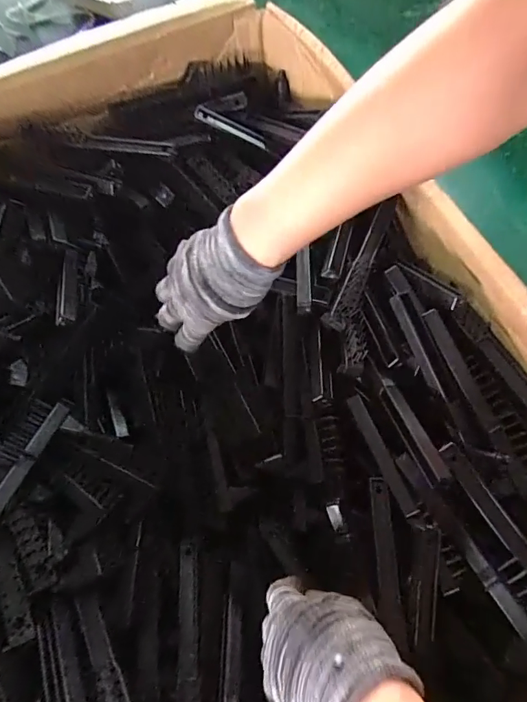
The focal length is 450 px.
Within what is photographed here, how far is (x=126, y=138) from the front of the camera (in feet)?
1.758

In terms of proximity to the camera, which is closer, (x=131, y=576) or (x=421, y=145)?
(x=421, y=145)

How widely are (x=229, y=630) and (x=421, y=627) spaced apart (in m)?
0.160

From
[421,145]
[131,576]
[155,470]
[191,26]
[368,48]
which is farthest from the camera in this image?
[368,48]

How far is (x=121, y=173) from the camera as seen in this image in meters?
0.515

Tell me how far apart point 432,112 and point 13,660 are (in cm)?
48.3

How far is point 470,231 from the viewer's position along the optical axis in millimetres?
373

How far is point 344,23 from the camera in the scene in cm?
95.8

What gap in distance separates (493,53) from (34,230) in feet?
1.397

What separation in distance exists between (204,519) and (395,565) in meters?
0.181

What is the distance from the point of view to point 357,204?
30.9 cm

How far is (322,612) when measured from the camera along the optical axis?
0.801 ft

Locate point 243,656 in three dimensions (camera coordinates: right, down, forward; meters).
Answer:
(-0.016, 0.252, 0.352)

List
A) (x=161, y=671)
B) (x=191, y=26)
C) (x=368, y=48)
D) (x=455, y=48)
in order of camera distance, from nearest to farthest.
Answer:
(x=455, y=48) → (x=161, y=671) → (x=191, y=26) → (x=368, y=48)

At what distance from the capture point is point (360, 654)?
21.5cm

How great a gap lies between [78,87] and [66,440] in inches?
15.79

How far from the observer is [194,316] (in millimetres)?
375

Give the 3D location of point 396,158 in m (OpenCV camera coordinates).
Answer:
(0.083, -0.118, 0.282)

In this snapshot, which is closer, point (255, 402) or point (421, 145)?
point (421, 145)

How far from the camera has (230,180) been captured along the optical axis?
1.706 feet

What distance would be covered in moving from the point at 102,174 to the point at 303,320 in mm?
273

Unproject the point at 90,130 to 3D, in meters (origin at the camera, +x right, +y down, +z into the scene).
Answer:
(-0.190, -0.244, 0.545)
